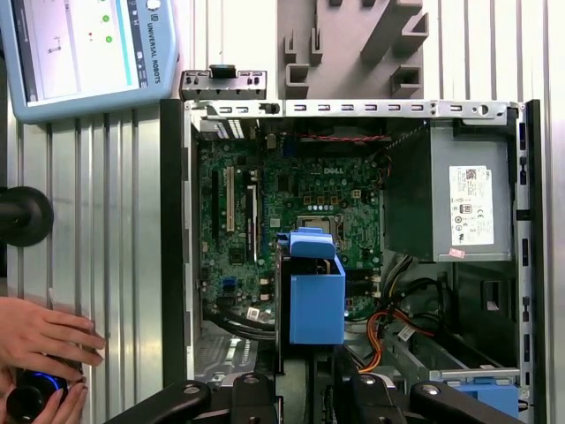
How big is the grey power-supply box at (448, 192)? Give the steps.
Real size ≈ 13.7 cm
Endpoints: (448, 121), (448, 261)
Apparent size = 261 - 121 = 140 px
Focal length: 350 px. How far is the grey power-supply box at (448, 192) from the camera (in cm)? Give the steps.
Distance from the camera = focal length · real size / apparent size = 350 · 13.7 / 140 = 34.2 cm
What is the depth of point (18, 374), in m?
0.45
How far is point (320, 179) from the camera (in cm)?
47.7
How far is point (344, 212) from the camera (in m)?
0.48
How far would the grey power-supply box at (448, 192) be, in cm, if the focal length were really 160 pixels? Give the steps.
Distance from the camera = focal length · real size / apparent size = 160 · 13.7 / 140 = 15.7 cm
